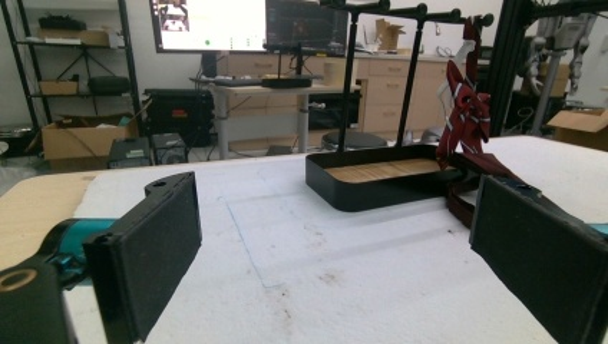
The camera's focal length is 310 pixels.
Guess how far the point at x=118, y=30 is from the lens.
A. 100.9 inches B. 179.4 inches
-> A
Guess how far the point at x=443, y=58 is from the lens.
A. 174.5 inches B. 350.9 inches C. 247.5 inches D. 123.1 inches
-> D
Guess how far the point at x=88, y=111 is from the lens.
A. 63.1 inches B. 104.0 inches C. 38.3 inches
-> B
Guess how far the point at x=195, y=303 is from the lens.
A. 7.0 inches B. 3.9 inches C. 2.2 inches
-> A
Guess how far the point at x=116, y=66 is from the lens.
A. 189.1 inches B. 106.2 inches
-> B
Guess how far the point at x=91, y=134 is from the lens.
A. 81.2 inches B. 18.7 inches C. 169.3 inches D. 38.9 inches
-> A
